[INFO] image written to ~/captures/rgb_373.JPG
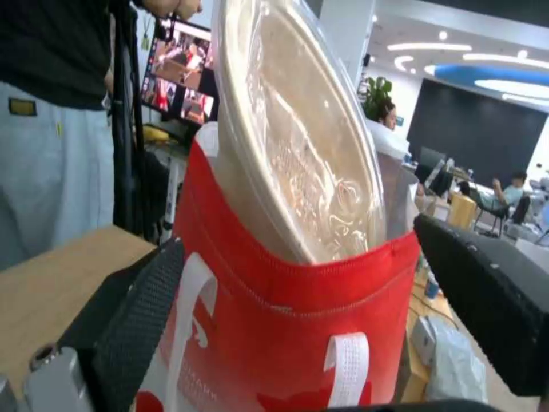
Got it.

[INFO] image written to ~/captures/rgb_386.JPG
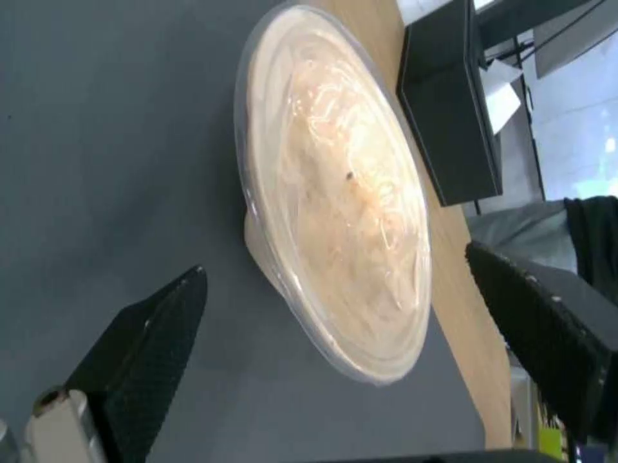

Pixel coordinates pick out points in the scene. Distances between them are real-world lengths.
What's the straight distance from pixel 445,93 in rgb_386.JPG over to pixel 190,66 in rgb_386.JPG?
0.327 metres
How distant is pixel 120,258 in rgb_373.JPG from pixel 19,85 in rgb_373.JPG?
0.399 metres
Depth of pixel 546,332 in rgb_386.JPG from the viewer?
0.079 metres
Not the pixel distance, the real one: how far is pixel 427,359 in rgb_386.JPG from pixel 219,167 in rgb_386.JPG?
0.350 metres
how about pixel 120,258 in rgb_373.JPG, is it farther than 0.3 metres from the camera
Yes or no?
yes
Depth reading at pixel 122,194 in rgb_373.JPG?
0.951 metres
